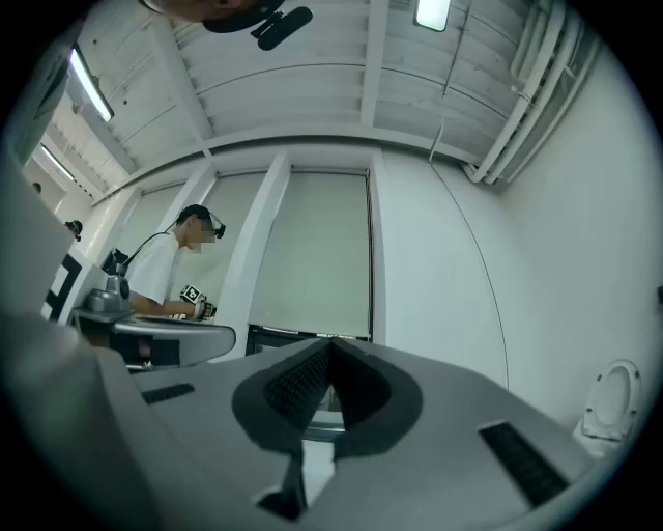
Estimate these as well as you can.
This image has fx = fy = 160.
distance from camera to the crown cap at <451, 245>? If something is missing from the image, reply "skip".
skip
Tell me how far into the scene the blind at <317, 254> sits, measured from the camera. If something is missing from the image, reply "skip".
99.8 cm
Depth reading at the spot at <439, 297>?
69.3 cm
